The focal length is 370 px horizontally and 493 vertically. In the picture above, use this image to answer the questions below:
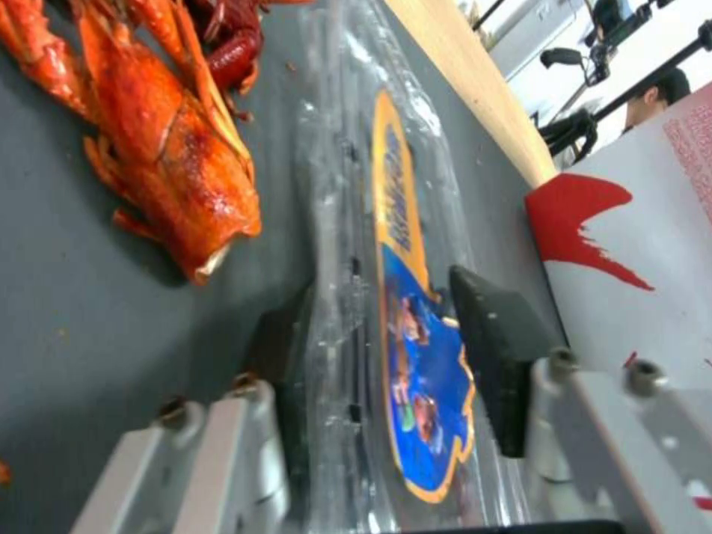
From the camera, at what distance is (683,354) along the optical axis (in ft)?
1.027

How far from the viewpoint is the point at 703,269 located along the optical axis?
1.012 feet

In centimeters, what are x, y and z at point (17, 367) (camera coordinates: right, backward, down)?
(-7.0, -7.5, 1.6)

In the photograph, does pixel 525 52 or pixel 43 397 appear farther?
pixel 525 52

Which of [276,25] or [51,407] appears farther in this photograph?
[276,25]

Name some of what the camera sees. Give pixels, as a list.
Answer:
- lid [387,245]

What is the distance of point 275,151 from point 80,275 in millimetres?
84

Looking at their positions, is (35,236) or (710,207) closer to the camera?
(35,236)

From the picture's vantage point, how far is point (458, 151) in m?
0.339

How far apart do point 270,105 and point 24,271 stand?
0.105 meters

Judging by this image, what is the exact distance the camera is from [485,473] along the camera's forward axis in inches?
7.32

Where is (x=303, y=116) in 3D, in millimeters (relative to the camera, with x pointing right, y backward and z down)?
(-25, -176, -55)

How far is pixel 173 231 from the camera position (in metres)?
0.094

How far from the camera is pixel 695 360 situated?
0.308 metres

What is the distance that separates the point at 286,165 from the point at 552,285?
14.24 inches

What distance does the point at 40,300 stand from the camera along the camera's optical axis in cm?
8.1

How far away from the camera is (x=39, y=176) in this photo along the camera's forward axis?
88mm

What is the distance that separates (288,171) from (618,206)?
36.3 centimetres
